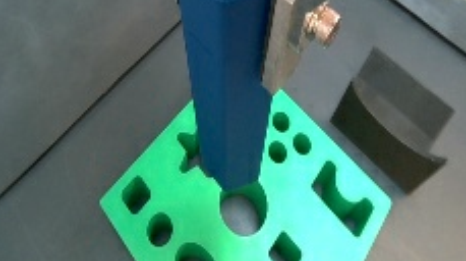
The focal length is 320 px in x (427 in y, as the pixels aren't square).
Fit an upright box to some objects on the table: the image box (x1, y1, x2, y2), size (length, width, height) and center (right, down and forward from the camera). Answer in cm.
- black curved block: [332, 49, 454, 192]; [11.9, 10.9, 6.4]; [21.6, -3.3, 43.8] cm

